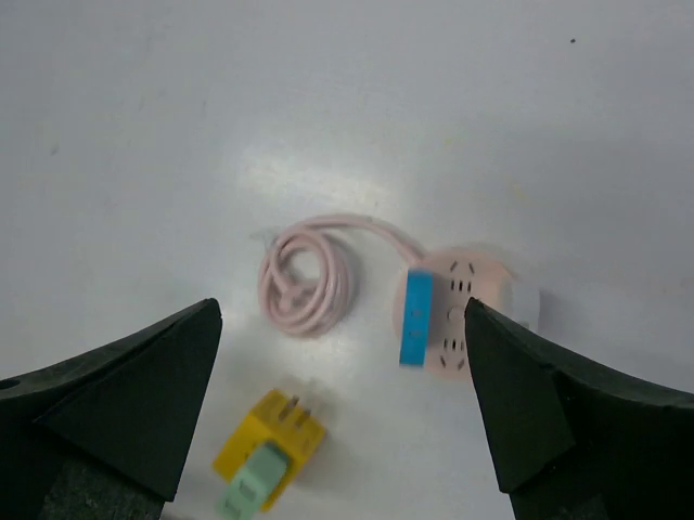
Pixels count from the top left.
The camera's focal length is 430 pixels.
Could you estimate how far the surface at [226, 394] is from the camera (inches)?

I'd estimate 15.7 in.

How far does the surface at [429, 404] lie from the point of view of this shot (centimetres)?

Depth: 36.2 cm.

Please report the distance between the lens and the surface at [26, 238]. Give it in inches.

Roughly 17.2 in from the viewpoint.

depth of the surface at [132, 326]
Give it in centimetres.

Close to 41.6 cm.

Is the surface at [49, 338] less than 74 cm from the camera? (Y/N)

Y.

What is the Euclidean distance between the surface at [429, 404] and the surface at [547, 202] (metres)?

It's about 0.193 m.

